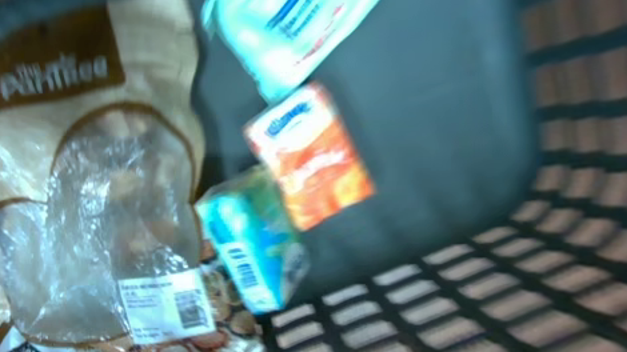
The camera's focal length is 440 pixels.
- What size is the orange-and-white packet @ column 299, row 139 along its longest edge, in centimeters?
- Approximately 7.3 cm
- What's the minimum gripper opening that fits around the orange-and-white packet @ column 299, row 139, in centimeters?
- Approximately 5.0 cm
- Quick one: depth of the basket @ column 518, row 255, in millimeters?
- Approximately 256 mm
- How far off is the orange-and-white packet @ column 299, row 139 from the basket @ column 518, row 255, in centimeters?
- Approximately 14.7 cm
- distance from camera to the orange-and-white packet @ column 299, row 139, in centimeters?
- Approximately 25.3 cm
